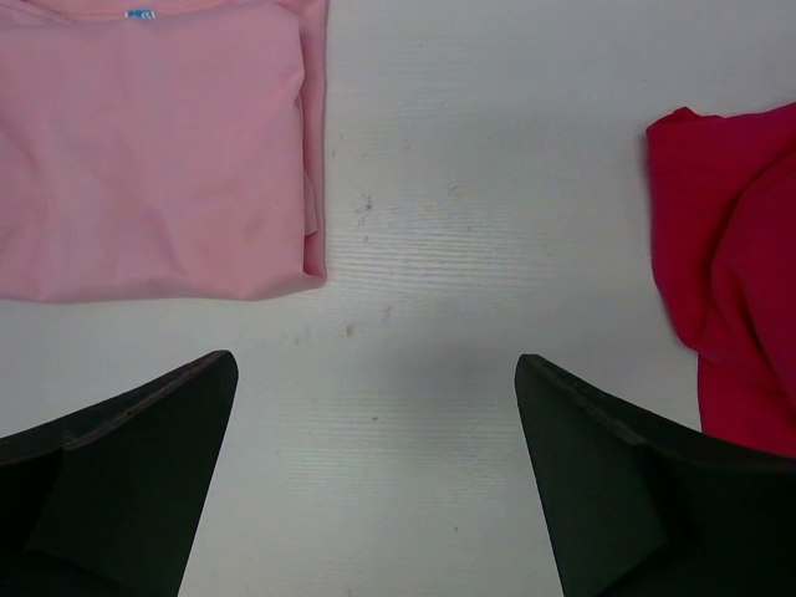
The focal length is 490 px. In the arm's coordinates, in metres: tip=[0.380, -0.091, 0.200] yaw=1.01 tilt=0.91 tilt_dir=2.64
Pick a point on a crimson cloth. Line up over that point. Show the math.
Crimson cloth: at (723, 173)
Where the gripper would land: (404, 338)
Offset right in the picture ≈ 0.185 m
Offset up in the picture ≈ 0.098 m
Picture right, in the arm's axes = (cos(yaw), sin(yaw)) = (cos(1.01), sin(1.01)) = (0.532, 0.847)
Picture up, in the arm's axes = (-sin(yaw), cos(yaw)) = (-0.847, 0.532)
Move = offset right * picture right + offset up * picture up = 0.185 * (0.532, 0.847) + 0.098 * (-0.847, 0.532) = (0.015, 0.209) m
New position = tip + move = (0.380, -0.091) + (0.015, 0.209) = (0.395, 0.118) m
Distance to move = sqrt(0.015^2 + 0.209^2) = 0.210 m
Lined up already (within 0.02 m)? 0.210 >= 0.02, so no
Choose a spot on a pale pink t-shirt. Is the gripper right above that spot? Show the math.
Pale pink t-shirt: at (162, 137)
Where the gripper would land: (404, 338)
Offset right in the picture ≈ -0.161 m
Offset up in the picture ≈ 0.133 m
Picture right, in the arm's axes = (cos(yaw), sin(yaw)) = (cos(1.01), sin(1.01)) = (0.532, 0.847)
Picture up, in the arm's axes = (-sin(yaw), cos(yaw)) = (-0.847, 0.532)
Move = offset right * picture right + offset up * picture up = -0.161 * (0.532, 0.847) + 0.133 * (-0.847, 0.532) = (-0.198, -0.066) m
New position = tip + move = (0.380, -0.091) + (-0.198, -0.066) = (0.182, -0.157) m
Distance to move = sqrt((-0.198)^2 + (-0.066)^2) = 0.209 m
Lined up (within 0.02 m)? 0.209 >= 0.02, so no
